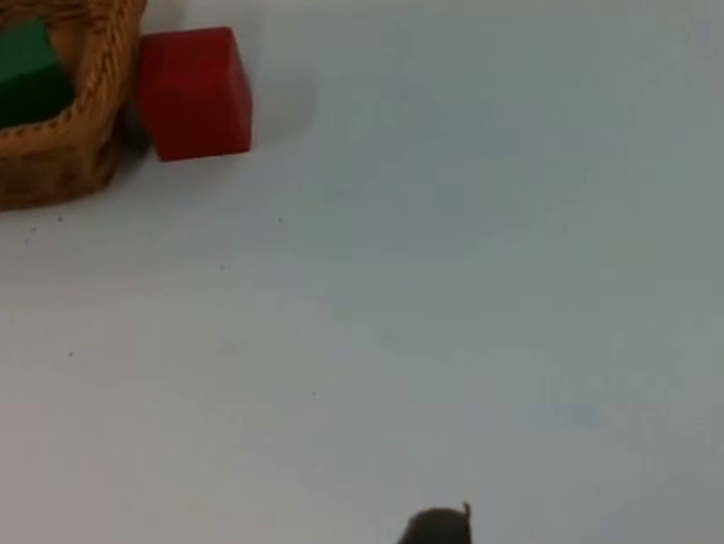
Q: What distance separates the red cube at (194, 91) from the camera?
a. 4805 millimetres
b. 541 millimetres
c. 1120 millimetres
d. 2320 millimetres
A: b
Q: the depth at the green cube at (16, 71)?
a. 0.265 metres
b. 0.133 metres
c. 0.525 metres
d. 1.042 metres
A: c
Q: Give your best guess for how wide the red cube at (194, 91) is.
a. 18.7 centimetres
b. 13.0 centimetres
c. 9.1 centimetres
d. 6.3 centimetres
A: d
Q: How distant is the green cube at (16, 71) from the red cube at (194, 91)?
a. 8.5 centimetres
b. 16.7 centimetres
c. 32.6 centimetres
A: a
